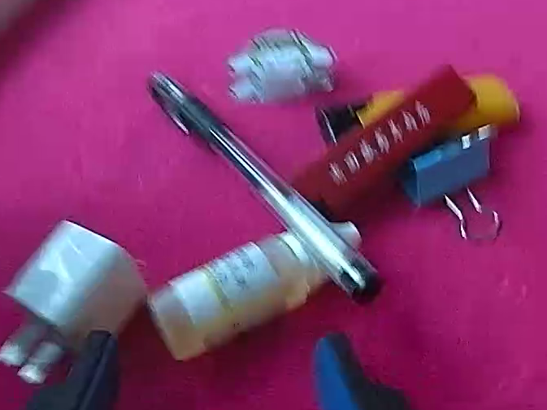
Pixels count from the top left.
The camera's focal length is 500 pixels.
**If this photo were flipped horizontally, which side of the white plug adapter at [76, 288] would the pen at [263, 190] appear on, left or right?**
Left.

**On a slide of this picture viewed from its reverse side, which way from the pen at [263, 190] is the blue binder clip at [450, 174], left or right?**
Left.

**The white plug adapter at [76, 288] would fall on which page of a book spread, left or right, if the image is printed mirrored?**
Right.

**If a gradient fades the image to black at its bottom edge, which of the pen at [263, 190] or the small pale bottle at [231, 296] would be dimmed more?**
The small pale bottle.

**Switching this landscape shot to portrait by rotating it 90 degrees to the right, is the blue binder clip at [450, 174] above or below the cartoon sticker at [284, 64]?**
Below.

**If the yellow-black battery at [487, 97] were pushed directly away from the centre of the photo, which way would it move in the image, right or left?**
Right.

